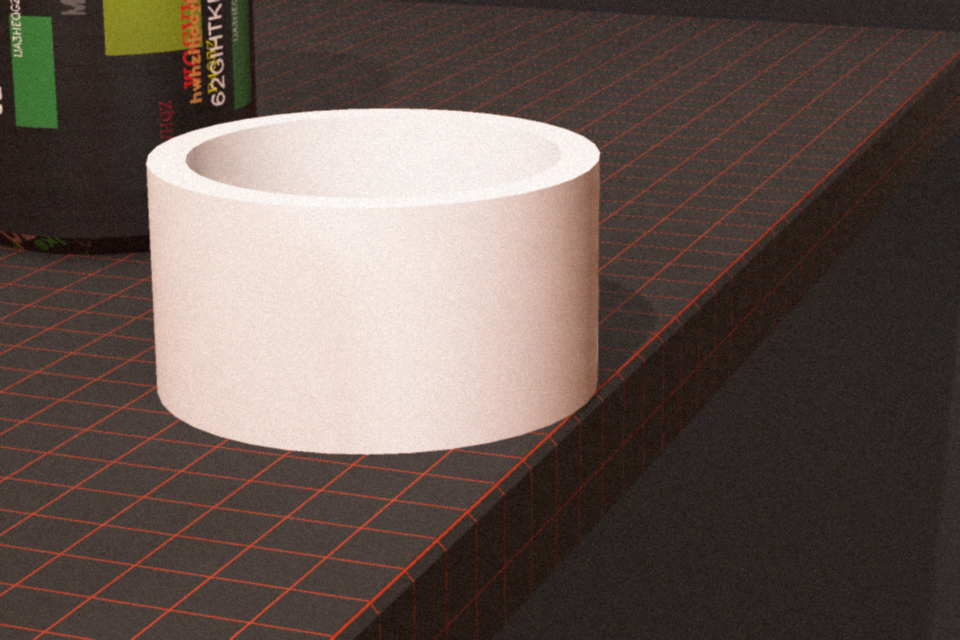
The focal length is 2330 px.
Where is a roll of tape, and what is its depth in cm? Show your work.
Position in the image: (375, 278)
Edges: (152, 281), (598, 281)
Apparent size = 598 - 152 = 446 px
Actual size ≈ 8.9 cm
Distance from the camera = focal length · actual size / apparent size = 2330 · 8.9 / 446 = 46.5 cm
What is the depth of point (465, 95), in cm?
77.7
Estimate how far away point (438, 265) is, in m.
0.432
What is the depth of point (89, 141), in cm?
56.7
